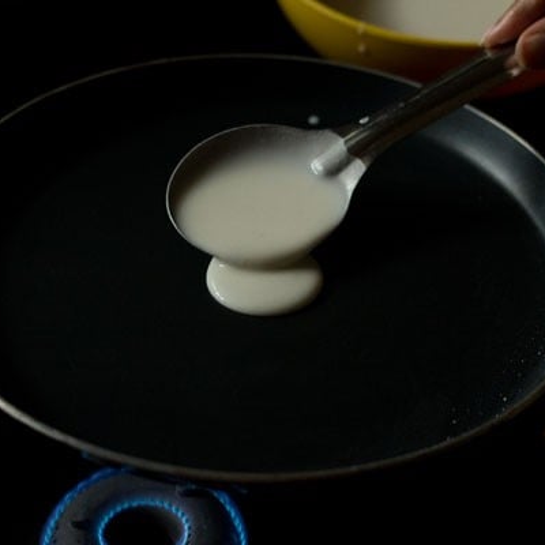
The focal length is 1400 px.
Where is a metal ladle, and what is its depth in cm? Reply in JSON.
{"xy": [344, 143], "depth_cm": 65.6}
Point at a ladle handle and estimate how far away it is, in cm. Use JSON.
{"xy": [432, 101], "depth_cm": 63.9}
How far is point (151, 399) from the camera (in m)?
0.586
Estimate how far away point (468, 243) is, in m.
0.666
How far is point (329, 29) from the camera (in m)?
0.695
